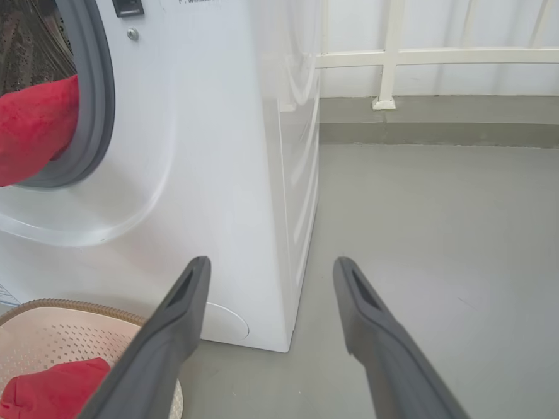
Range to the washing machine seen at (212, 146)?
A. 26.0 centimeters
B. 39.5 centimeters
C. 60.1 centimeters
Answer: A. 26.0 centimeters
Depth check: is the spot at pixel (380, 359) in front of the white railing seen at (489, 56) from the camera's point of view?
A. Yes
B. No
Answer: A. Yes
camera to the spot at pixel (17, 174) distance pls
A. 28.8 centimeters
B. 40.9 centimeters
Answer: A. 28.8 centimeters
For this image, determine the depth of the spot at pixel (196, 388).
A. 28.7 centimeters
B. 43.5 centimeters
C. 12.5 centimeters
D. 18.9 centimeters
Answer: B. 43.5 centimeters
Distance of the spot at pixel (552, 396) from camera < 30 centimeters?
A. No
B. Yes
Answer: A. No
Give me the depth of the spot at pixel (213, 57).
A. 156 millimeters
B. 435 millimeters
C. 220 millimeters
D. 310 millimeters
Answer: C. 220 millimeters
